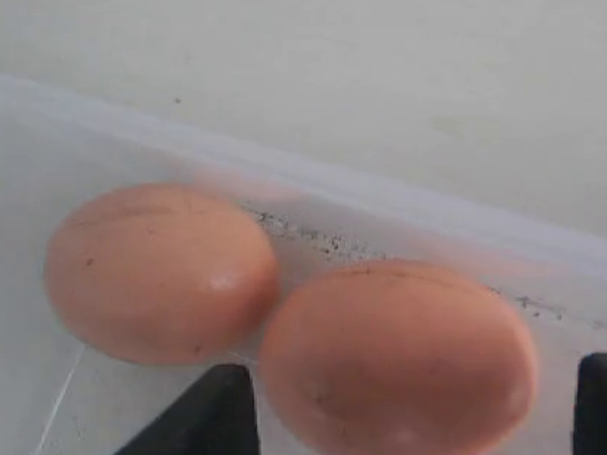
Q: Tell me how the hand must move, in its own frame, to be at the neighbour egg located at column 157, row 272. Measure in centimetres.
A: The TCP reaches the neighbour egg located at column 157, row 272 after a tool-frame translation of 5.4 cm to the left, 0.6 cm up and 4.2 cm forward.
